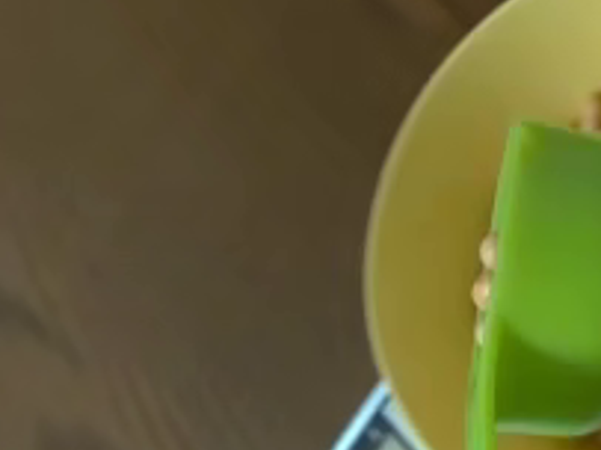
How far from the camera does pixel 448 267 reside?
222 mm

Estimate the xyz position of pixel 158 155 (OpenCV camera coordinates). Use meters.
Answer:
(-0.054, -0.027, 0.403)

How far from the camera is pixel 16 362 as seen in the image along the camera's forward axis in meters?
0.43

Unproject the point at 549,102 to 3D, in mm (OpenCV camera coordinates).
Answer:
(58, -28, 220)

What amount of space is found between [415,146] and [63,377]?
0.780 ft

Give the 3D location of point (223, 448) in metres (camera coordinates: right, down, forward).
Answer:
(-0.026, 0.078, 0.339)

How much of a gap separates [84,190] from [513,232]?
0.33 meters

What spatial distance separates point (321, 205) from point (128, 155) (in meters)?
0.11

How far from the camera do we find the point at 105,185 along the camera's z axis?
16.50 inches

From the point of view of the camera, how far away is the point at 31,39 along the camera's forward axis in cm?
48.3

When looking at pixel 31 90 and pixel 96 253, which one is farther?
pixel 31 90

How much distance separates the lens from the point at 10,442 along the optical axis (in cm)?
41.9

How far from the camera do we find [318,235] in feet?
1.10

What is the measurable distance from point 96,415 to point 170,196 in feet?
0.30

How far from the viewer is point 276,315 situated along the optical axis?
13.33 inches

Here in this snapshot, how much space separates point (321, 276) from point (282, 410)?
1.84 inches

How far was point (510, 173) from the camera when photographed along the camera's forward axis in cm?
12.0

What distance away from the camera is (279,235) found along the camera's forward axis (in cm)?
34.7

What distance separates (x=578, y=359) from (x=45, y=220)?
1.170ft
